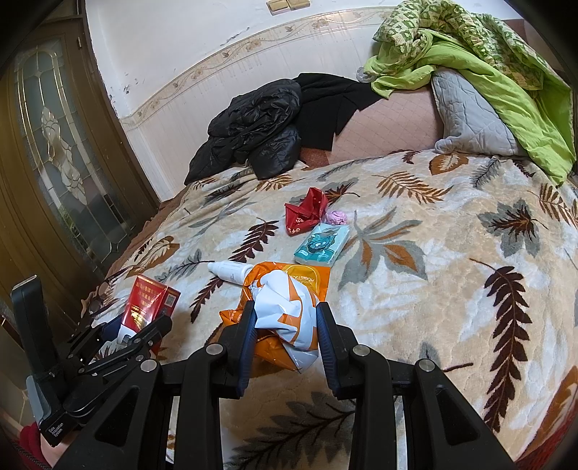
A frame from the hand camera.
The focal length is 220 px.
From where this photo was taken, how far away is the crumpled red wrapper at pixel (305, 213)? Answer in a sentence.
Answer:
It's about 356 mm away.
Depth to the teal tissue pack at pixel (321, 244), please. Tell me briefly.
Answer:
Close to 291 mm.
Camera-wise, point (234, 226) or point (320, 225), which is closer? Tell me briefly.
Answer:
Looks like point (320, 225).
